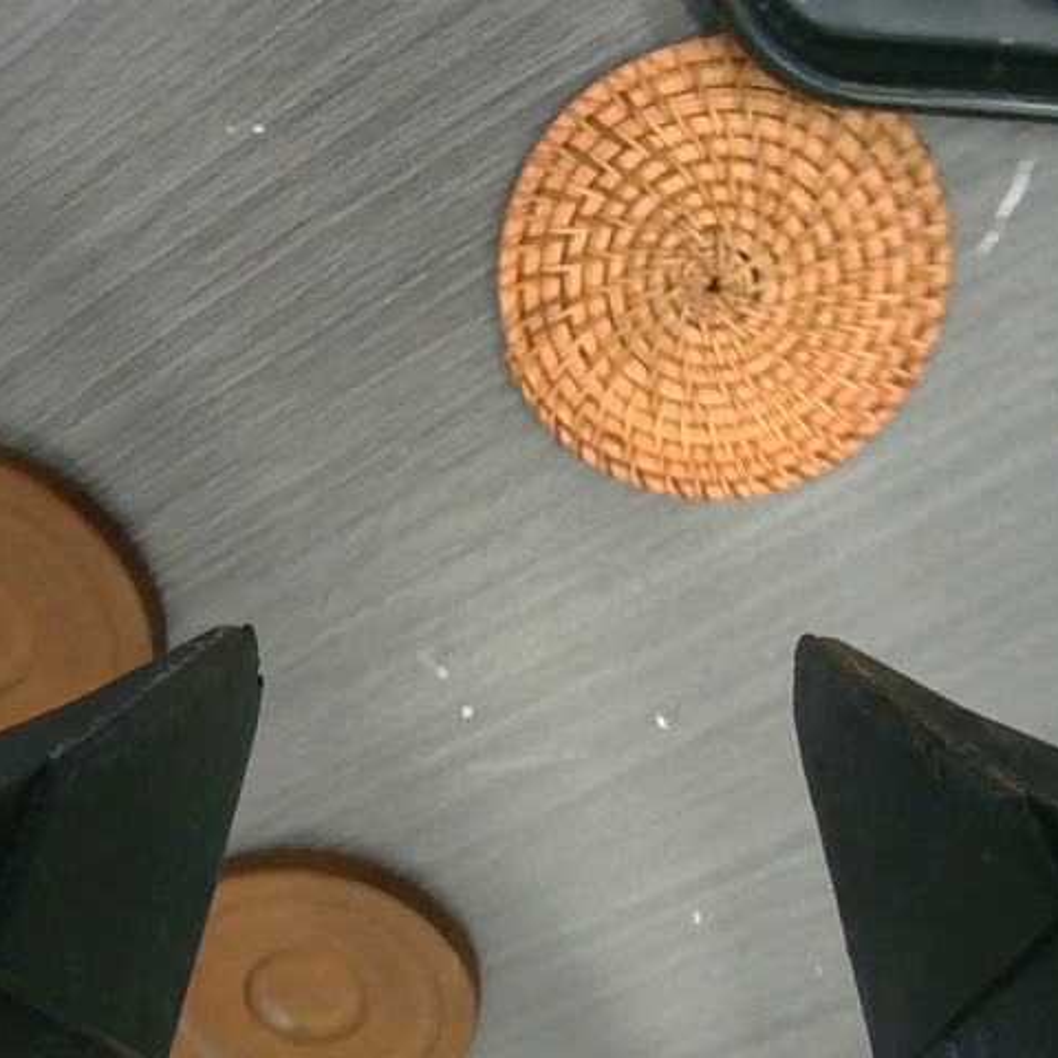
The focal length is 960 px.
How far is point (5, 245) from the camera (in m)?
0.232
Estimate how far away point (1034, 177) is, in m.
0.220
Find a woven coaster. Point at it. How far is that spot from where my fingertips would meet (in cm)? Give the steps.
Where the fingertips would meet: at (523, 649), depth ≈ 14.9 cm
Woven coaster: at (724, 236), depth ≈ 22.3 cm
Ahead = object depth - fingertip depth = 22.3 - 14.9 = 7.4 cm
Right of the fingertips ≈ 4.6 cm
Down from the fingertips ≈ -8.8 cm
Straight-line distance = √(ahead² + right² + down²) = √(7.4² + 4.6² + (-8.8)²) = 12.4 cm
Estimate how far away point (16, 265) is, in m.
0.233
